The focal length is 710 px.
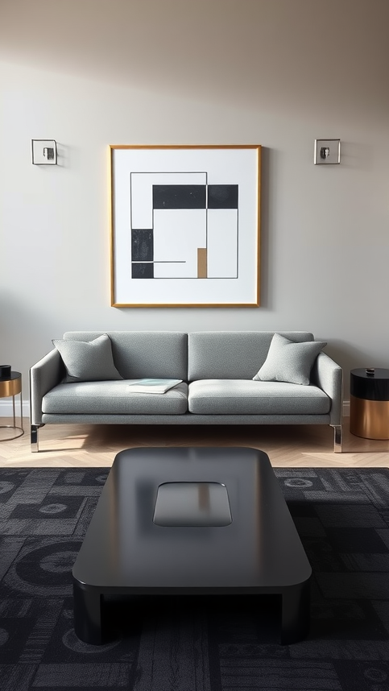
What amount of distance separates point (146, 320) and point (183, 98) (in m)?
1.64

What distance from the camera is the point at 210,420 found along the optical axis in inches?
180

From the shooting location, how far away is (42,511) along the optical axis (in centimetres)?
354

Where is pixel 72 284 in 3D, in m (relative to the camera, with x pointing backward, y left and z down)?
(-5.33, 0.92, -0.46)

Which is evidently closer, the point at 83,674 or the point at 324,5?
the point at 83,674

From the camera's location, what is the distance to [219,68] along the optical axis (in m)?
5.14

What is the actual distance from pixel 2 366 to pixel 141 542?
290 cm

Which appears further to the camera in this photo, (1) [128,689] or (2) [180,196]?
(2) [180,196]

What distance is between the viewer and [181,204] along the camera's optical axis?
17.2 ft

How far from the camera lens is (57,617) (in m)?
2.52

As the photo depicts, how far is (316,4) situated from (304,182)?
1.24 meters

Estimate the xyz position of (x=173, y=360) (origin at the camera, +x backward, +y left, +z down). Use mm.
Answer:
(-5119, 151, 108)

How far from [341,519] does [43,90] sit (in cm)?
368

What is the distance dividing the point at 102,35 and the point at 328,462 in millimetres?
3385

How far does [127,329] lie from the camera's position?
5380 millimetres

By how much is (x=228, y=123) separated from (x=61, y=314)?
1871 mm

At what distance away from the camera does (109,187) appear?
520 cm

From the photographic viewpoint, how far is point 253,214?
524 centimetres

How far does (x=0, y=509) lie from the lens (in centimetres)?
358

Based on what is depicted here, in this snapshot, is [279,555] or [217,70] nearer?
[279,555]

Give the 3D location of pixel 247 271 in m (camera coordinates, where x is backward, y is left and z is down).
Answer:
(-5.28, -0.40, -0.55)
